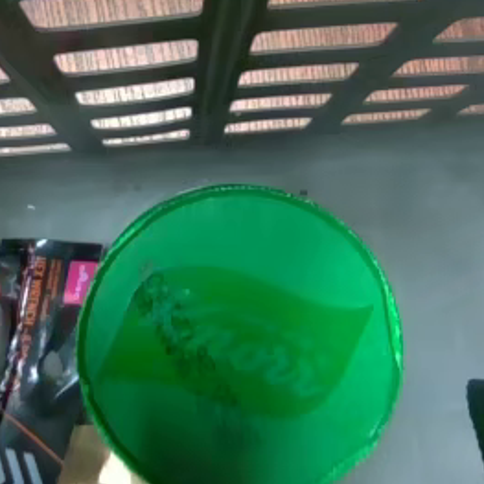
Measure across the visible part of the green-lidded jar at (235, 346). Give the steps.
Real size ≈ 6.4 cm
Endpoints: (95, 276), (385, 421)
Size in the image = √((385 − 95)² + (421 − 276)²) = 324 px
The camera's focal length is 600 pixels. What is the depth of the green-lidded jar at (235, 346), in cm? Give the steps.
Distance = focal length × real size ÷ size in the image = 600 × 6.4 ÷ 324 = 11.9 cm
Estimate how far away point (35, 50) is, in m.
0.103
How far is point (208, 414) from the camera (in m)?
0.118
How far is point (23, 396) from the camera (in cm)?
18.4
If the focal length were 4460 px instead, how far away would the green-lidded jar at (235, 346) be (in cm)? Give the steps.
Distance = focal length × real size ÷ size in the image = 4460 × 6.4 ÷ 324 = 88.1 cm
